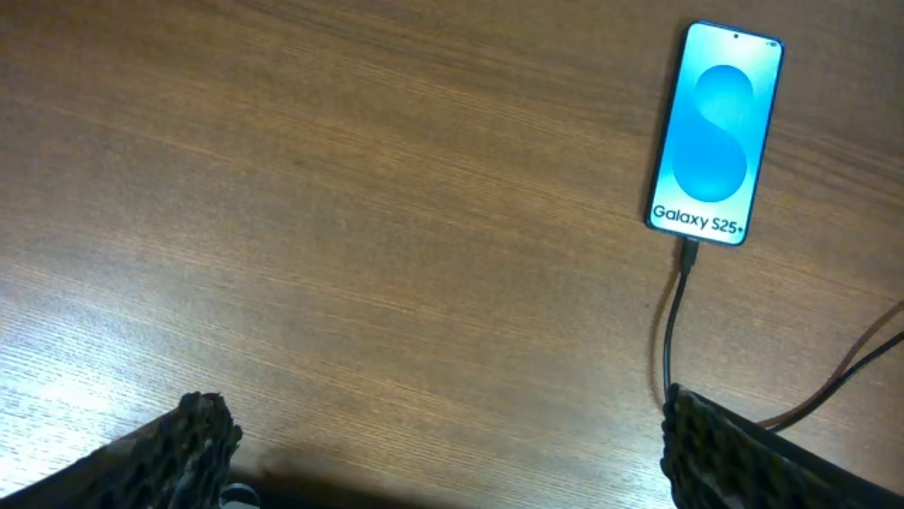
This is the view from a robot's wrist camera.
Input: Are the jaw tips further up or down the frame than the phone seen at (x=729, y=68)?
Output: down
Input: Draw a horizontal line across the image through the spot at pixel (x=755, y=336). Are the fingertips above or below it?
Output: below
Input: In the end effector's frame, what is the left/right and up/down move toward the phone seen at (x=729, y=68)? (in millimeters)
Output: right: 204 mm; up: 48 mm
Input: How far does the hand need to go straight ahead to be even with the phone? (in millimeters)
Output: approximately 292 mm
